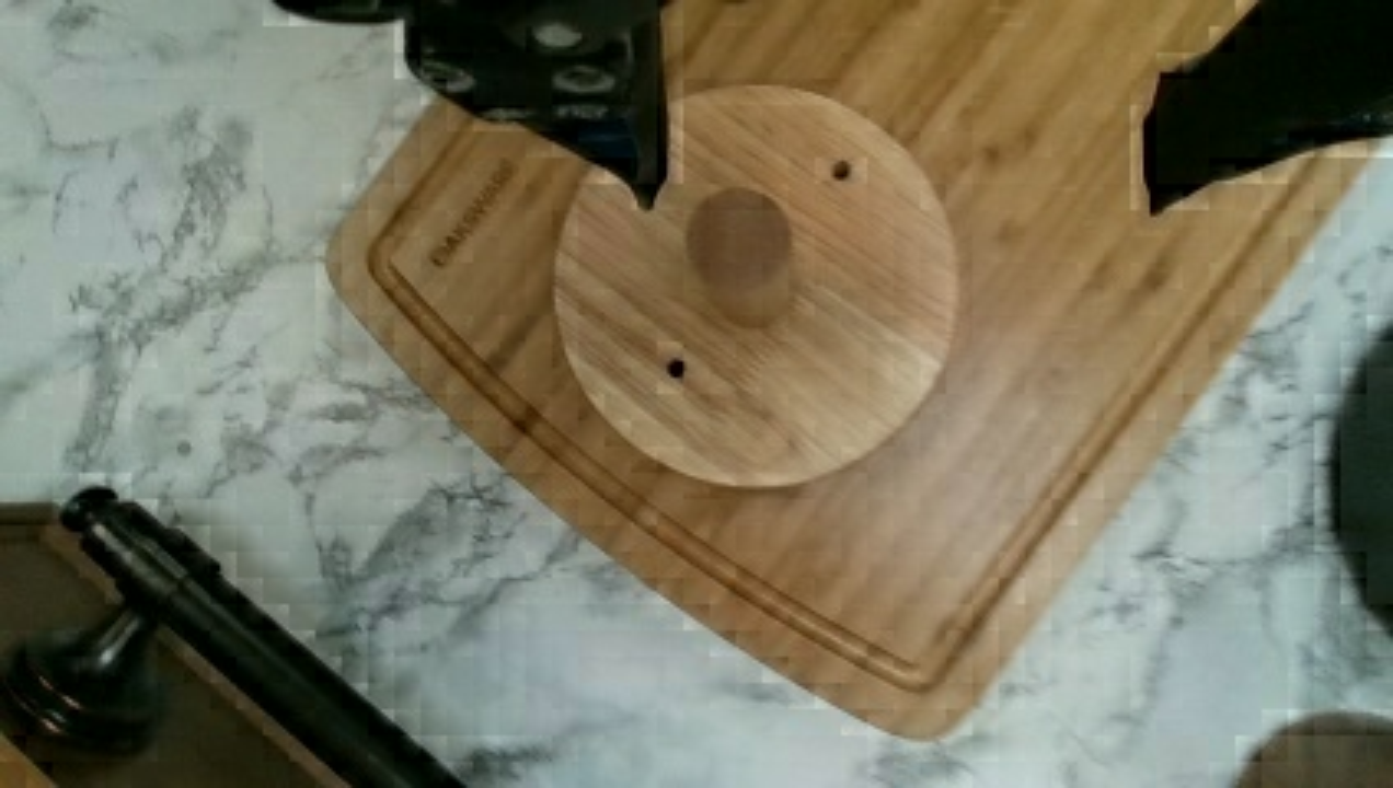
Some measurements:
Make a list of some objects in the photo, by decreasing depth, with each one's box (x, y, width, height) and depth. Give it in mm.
wooden cutting board: [329, 0, 1038, 739]; 365 mm
brown round object: [555, 85, 404, 401]; 345 mm
black round object: [0, 611, 164, 144]; 309 mm

